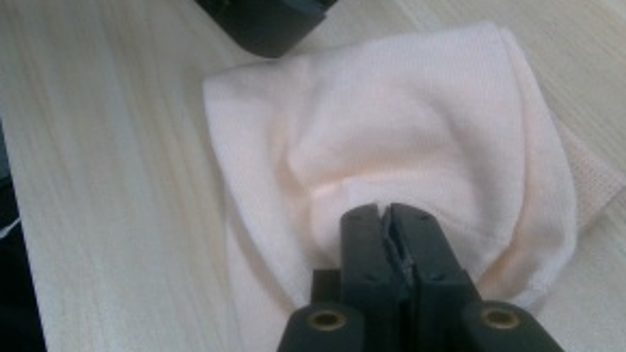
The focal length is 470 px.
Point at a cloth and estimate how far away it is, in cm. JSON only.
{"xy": [402, 119], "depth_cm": 10.2}
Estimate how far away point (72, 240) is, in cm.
13.9
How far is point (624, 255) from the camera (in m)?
0.12
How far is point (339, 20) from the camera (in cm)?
15.9
